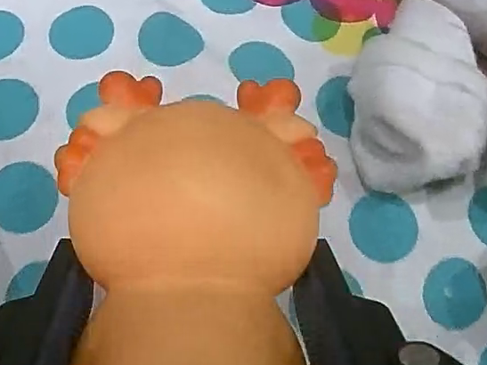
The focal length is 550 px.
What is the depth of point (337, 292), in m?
0.092
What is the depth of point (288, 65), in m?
0.202
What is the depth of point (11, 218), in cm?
16.6
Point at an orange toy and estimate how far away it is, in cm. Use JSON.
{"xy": [193, 214], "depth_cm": 9.3}
